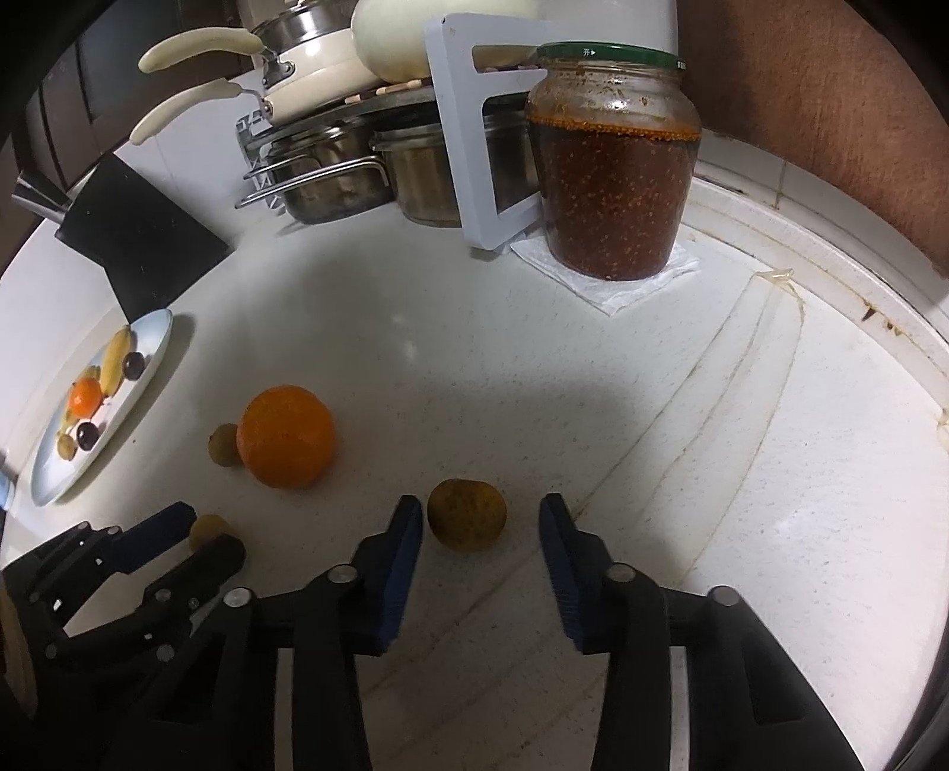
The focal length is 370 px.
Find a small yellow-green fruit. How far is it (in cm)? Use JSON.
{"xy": [467, 513], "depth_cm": 11.5}
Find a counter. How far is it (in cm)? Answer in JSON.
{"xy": [682, 475], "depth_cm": 13.2}
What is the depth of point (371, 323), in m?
0.216
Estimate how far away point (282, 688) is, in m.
0.097
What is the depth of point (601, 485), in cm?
13.6
